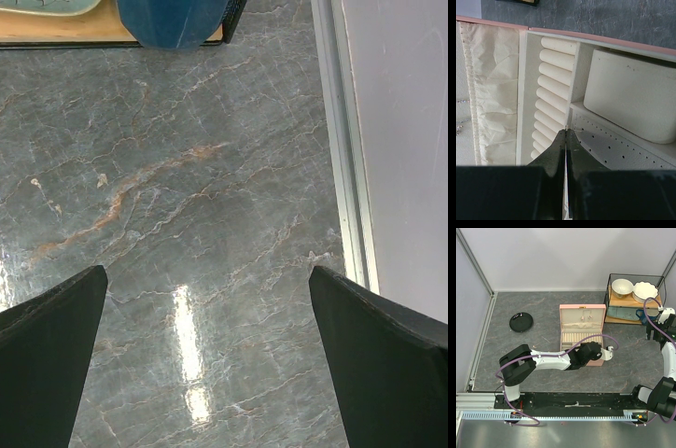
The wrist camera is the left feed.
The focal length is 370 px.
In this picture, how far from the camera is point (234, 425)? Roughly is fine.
295 mm from the camera.
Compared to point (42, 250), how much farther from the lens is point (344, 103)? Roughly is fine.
Around 54 mm, I think.
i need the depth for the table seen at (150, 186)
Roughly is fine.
That's 278 mm.
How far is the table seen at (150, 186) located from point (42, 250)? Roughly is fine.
My estimate is 92 mm.
